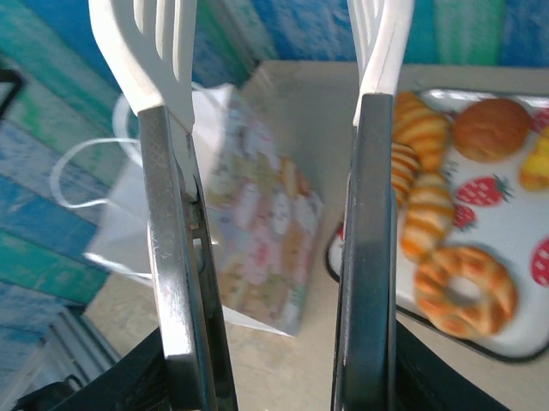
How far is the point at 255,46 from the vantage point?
0.842 m

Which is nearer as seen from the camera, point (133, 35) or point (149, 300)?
point (133, 35)

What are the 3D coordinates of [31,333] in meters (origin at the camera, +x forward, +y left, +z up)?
(0.676, 0.495, -0.265)

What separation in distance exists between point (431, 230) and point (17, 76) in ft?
1.601

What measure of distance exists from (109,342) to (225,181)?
0.483 m

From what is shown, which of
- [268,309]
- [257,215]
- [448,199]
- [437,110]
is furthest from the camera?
[437,110]

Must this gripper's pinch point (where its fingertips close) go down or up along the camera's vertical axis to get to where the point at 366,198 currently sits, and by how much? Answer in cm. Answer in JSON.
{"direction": "up", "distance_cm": 3.4}

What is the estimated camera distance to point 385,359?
6.4 cm

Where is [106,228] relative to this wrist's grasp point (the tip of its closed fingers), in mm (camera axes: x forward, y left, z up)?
(245, 172, 7)

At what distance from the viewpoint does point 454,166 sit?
47.6 cm

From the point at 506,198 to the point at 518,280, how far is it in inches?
4.23

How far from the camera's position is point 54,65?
570 millimetres

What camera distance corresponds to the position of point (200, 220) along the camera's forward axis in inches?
3.22

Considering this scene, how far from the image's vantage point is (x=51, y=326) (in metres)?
0.700

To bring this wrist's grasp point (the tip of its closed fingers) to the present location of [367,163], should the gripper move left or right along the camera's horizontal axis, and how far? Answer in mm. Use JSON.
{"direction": "right", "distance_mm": 18}

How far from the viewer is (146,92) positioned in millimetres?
75

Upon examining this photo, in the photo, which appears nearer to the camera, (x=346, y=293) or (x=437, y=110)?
(x=346, y=293)

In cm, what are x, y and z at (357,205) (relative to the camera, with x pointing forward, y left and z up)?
(6.8, -1.7, 0.0)

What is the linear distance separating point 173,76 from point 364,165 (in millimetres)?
54

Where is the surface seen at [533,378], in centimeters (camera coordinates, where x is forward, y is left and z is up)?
(33.2, -25.8, -17.4)

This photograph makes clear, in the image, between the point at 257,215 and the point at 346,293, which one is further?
the point at 257,215

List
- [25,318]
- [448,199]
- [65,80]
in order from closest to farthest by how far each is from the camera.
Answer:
1. [448,199]
2. [65,80]
3. [25,318]

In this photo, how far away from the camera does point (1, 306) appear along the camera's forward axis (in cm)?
62.0

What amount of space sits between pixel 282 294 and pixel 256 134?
0.651 ft

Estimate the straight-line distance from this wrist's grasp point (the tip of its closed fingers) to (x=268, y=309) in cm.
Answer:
31.0

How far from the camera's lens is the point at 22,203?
0.595 m

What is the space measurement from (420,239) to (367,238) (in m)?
0.390
